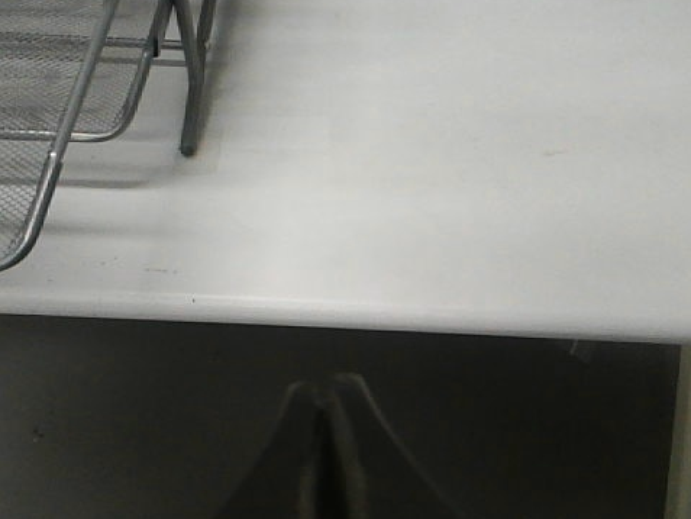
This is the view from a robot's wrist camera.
### Please estimate how far pixel (x=286, y=439) lies from pixel (x=603, y=393). In meters, please. Number only.
1.127

### So how far away from us is pixel (x=610, y=181) in this picture (meters)? Number only.
0.461

### Find the depth of pixel (x=614, y=425). In meters, please. Number only.
1.105

### What's the camera depth reading for pixel (x=286, y=439) (meters)? Number only.
0.093

### Say the depth of pixel (x=493, y=513). In meters, please. Number only.
1.056

### Any idea how far pixel (x=610, y=181) is from pixel (x=623, y=515) (meters)? Number only.
0.745

### How far into the scene is pixel (x=603, y=393), counting from the camera (meters)? Number only.
1.129

### Looking at this photo, what's the depth of pixel (x=585, y=439) (meters)? Number only.
1.096

